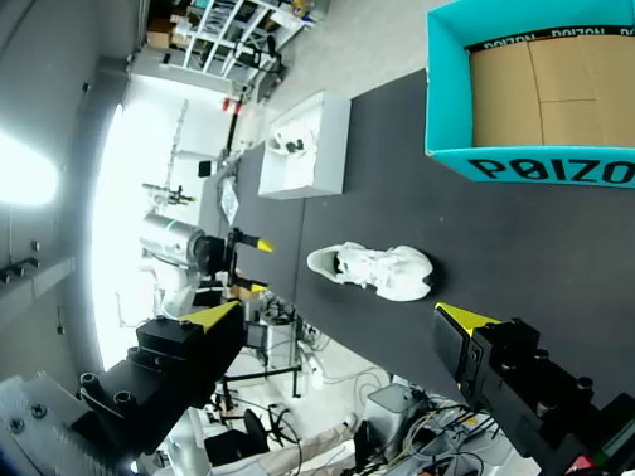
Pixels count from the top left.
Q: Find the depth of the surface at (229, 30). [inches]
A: 133.4
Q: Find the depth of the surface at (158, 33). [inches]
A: 114.4
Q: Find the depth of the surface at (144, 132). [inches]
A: 154.4
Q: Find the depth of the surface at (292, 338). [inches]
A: 88.2
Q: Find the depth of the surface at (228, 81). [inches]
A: 181.6
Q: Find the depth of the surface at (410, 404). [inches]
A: 41.2
